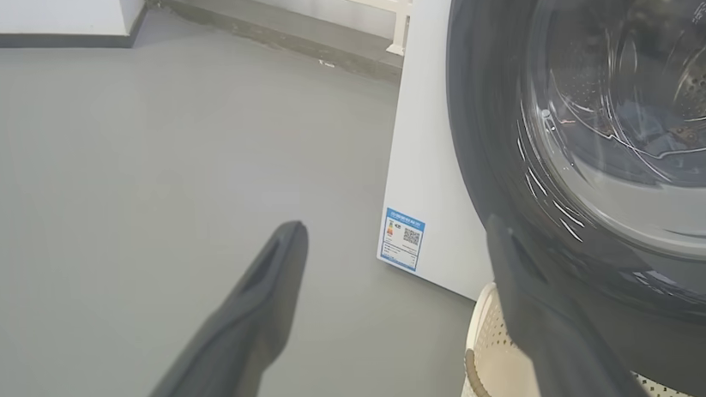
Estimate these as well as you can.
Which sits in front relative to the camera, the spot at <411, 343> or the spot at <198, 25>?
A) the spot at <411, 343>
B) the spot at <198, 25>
A) the spot at <411, 343>
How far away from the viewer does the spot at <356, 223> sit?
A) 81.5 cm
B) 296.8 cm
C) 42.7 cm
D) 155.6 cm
A) 81.5 cm
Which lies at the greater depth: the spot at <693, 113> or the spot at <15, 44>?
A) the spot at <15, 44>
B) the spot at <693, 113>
A) the spot at <15, 44>
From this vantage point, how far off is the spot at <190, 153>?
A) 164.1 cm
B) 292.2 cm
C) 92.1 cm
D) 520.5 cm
C) 92.1 cm
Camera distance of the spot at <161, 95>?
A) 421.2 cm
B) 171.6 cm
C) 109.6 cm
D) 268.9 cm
C) 109.6 cm
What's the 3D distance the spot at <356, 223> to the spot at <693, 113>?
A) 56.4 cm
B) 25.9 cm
A) 56.4 cm
